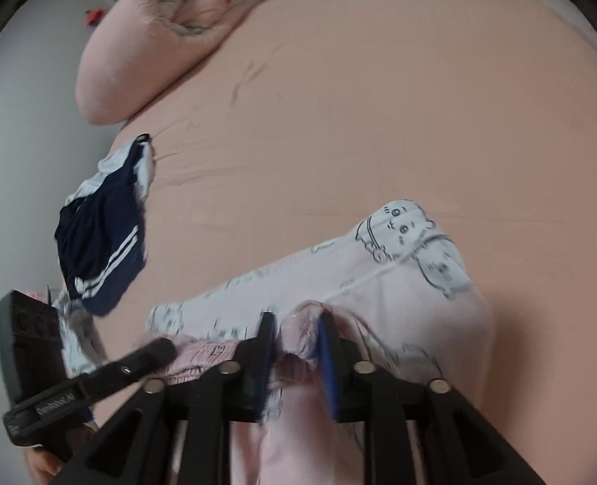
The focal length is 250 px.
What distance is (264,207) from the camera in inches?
7.42

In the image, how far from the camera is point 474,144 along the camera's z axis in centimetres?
12.6

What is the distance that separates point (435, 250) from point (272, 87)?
254 mm

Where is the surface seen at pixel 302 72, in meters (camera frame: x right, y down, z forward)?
(0.004, -0.200, 0.243)

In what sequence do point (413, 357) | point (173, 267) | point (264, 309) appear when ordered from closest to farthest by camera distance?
point (413, 357), point (264, 309), point (173, 267)

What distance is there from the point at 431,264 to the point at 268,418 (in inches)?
5.32

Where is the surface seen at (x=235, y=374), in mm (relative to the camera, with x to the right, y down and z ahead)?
(-21, 44, 74)

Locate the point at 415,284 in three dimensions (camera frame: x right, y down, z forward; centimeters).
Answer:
(6.4, 2.3, 12.5)

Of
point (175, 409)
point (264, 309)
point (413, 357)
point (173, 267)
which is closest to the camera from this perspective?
point (175, 409)

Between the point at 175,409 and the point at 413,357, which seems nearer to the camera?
the point at 175,409

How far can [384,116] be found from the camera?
0.167 m

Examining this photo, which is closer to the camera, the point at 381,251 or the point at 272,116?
the point at 381,251

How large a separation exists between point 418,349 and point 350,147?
14.1cm

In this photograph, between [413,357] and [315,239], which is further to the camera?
[315,239]

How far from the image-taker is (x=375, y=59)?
0.198 metres

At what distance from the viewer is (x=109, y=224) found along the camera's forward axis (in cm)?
32.4

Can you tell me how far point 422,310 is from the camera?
0.388ft

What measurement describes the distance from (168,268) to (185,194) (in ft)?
0.281

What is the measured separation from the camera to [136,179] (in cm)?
34.3

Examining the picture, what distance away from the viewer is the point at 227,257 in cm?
18.9

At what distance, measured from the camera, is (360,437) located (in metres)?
0.101

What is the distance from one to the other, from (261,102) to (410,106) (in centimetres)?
17.0

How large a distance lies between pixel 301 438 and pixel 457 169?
18.9 cm
